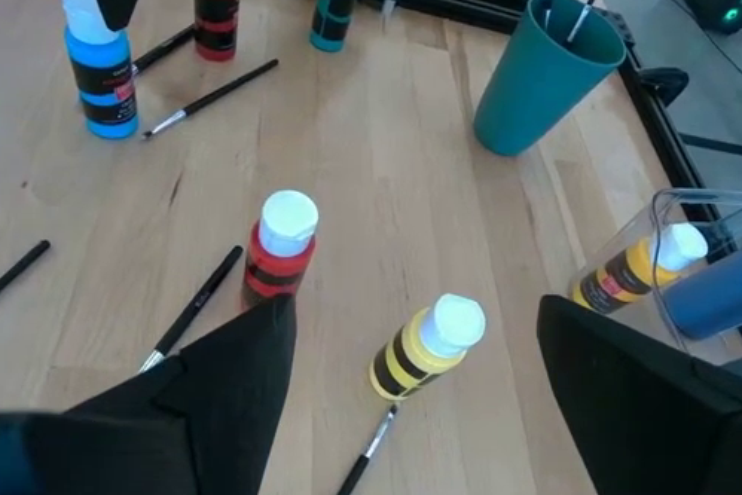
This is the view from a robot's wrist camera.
<question>If a zoomed-in crop is centered on the yellow bottle seen at (433,339) and I want it on the red bottle seen at (281,251) instead, which way do I slide the crop, right or left?</question>
<answer>left</answer>
<question>If you walked around to the far side and faced the camera, would the red bottle seen at (281,251) be on your left or right relative to the yellow bottle seen at (433,339)?</question>
<answer>right</answer>
